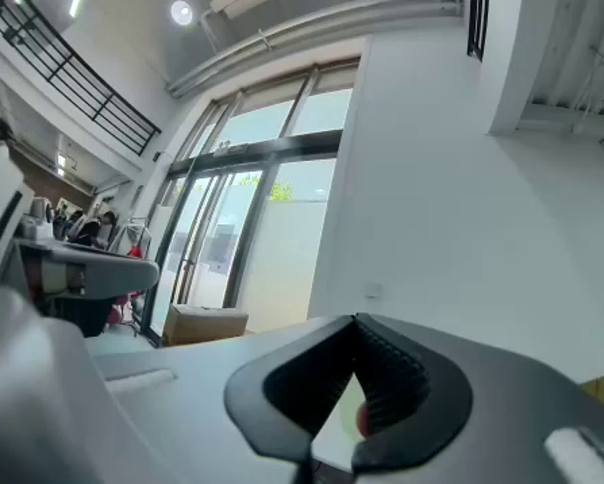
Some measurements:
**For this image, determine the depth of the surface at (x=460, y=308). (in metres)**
0.829 m.

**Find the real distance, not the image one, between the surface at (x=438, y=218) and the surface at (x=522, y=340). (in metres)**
0.824 m.

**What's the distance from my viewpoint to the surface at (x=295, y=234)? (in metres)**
1.860 m.

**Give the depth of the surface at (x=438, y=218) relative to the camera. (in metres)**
0.993 m.

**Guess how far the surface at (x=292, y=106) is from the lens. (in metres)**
2.432 m.

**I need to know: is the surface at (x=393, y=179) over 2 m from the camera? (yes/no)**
No.

